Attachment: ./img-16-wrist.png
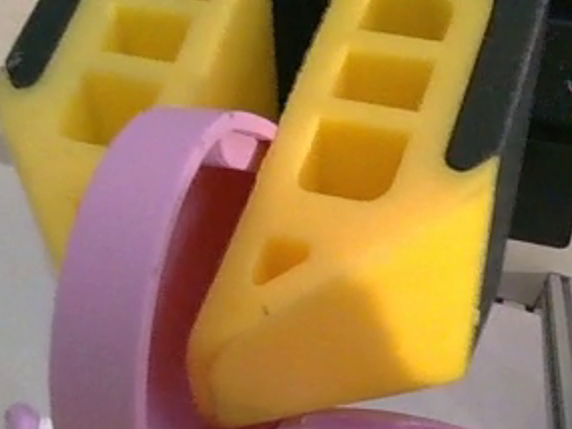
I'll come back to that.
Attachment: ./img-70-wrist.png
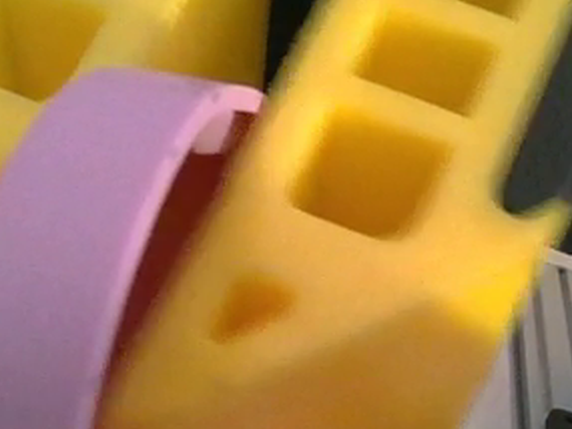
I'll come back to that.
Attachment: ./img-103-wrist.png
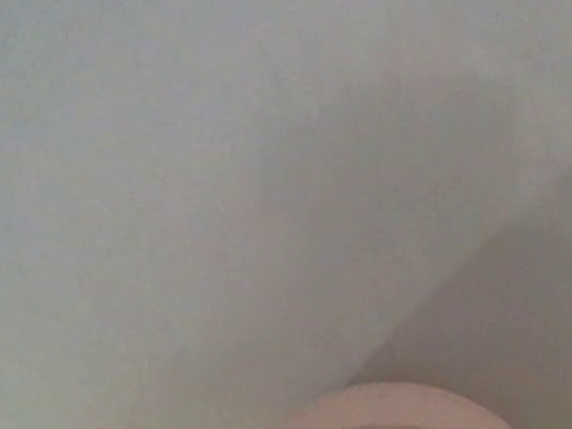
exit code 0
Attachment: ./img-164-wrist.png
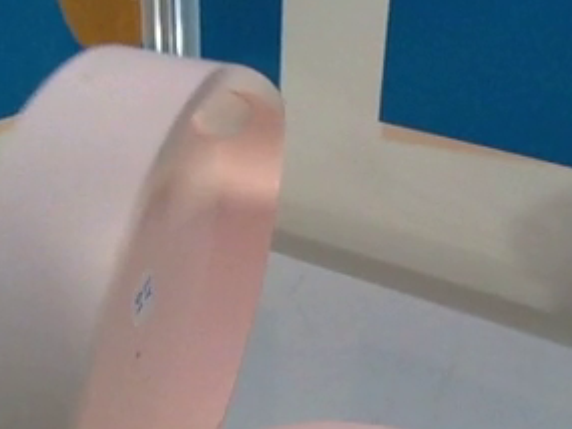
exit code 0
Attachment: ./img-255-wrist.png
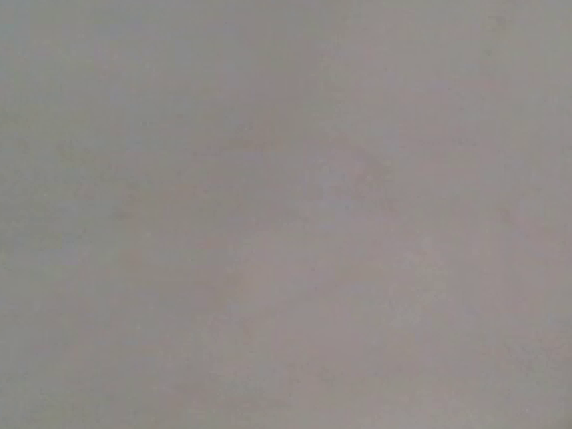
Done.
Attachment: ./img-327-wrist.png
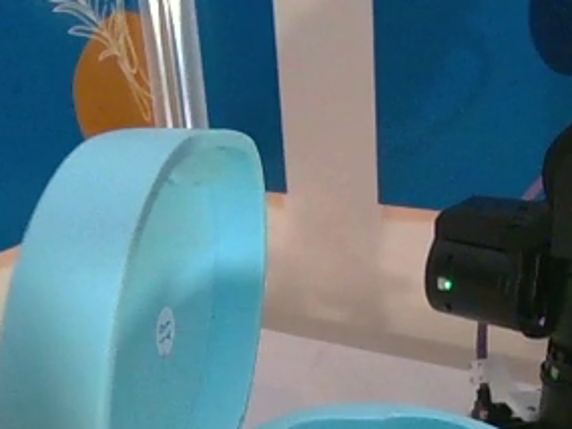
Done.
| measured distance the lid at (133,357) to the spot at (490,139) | 683 millimetres |
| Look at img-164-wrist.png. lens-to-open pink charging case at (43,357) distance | 51 millimetres |
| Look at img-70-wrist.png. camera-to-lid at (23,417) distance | 49 millimetres |
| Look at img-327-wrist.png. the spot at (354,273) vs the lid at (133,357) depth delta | 773 millimetres |
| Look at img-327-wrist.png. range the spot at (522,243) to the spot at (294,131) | 468 millimetres |
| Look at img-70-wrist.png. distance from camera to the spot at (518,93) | 63 millimetres |
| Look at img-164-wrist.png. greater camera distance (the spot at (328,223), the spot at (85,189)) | the spot at (328,223) |
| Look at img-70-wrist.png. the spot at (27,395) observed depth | 49 millimetres |
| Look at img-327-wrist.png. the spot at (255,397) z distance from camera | 698 millimetres |
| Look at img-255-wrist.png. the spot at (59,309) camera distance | 209 millimetres |
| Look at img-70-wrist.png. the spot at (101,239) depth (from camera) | 51 millimetres |
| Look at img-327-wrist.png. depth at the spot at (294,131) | 846 millimetres |
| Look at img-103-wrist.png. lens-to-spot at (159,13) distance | 91 millimetres |
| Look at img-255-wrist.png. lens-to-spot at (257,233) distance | 218 millimetres |
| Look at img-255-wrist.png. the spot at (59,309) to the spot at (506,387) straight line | 121 millimetres |
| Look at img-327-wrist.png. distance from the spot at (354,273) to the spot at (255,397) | 207 millimetres |
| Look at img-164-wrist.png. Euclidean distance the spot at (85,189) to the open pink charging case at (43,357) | 11 millimetres |
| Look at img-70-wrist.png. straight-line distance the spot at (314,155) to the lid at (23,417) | 30 millimetres |
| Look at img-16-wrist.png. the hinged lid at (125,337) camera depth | 72 millimetres |
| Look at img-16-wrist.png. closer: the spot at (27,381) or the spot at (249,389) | the spot at (249,389) |
